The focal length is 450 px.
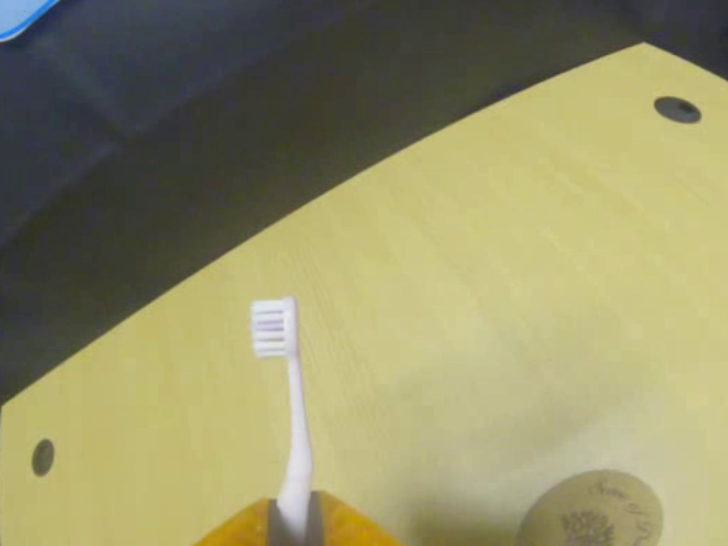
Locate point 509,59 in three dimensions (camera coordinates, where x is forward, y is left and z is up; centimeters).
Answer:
(43.4, -17.5, 27.7)

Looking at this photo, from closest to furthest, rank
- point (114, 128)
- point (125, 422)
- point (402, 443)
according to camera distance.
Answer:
point (402, 443), point (114, 128), point (125, 422)

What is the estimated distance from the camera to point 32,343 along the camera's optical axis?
0.483 metres

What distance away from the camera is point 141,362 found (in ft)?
1.443

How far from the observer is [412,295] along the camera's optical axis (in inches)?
14.54

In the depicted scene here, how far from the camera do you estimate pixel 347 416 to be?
0.322 m

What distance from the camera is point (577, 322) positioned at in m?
0.301

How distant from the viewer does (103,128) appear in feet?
1.084

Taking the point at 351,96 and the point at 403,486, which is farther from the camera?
the point at 351,96

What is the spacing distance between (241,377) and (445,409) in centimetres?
18.9

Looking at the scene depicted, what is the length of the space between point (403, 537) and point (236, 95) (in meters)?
0.425

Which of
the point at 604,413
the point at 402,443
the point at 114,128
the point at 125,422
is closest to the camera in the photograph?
the point at 604,413

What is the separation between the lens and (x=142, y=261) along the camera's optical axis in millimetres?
462

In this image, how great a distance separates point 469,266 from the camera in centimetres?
36.6

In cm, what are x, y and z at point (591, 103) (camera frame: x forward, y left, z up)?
(43.0, -26.8, 22.4)

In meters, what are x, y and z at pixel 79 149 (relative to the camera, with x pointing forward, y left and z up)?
(0.333, 0.255, 0.139)

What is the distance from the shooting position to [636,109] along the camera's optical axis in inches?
15.77

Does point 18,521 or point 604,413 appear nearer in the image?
point 604,413

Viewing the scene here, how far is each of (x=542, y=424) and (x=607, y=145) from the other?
31.6 centimetres

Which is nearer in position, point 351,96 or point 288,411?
point 288,411

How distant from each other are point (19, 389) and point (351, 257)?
61.3 cm

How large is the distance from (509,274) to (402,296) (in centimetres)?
9.3

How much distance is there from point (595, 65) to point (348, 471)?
23.70 inches
